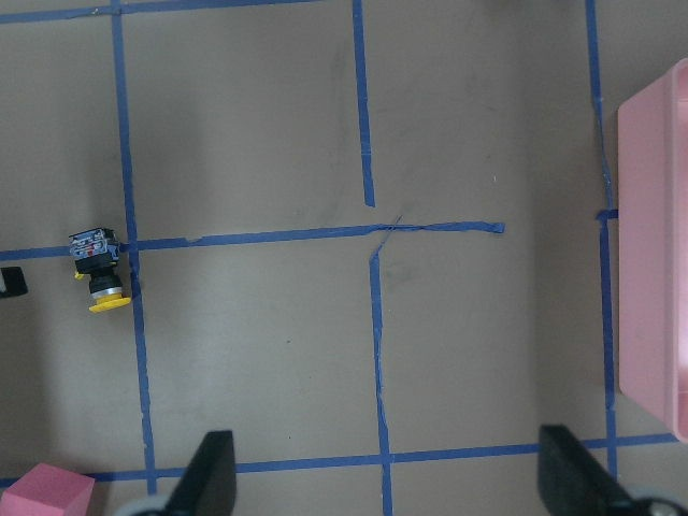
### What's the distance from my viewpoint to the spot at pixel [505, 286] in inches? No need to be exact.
Around 20 inches

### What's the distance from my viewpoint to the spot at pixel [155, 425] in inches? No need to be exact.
Around 20 inches

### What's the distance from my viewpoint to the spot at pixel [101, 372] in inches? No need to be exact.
Around 20 inches

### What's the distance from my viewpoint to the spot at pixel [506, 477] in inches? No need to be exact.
Around 20 inches

